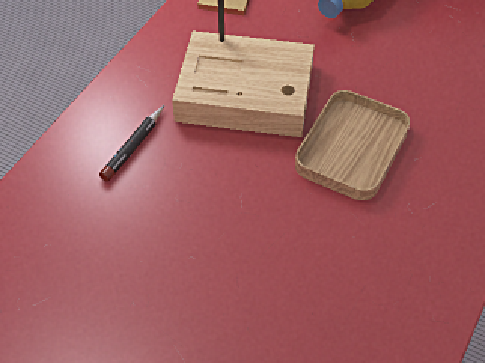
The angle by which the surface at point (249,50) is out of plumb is 90 deg.
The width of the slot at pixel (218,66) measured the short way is 1.2 inches.
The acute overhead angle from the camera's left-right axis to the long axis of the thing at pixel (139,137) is 61 deg.
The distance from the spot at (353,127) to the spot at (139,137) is 9.7 inches.
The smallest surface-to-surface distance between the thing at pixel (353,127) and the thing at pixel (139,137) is 6.6 inches.
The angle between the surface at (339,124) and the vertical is 90 deg.
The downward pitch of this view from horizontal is 53 deg.
